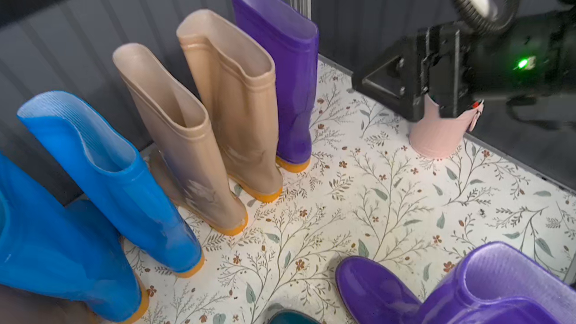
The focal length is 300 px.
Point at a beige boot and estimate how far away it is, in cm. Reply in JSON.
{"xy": [232, 66], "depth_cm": 33.7}
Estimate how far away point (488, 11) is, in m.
0.208
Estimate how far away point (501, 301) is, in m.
0.194
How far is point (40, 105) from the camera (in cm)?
30.4
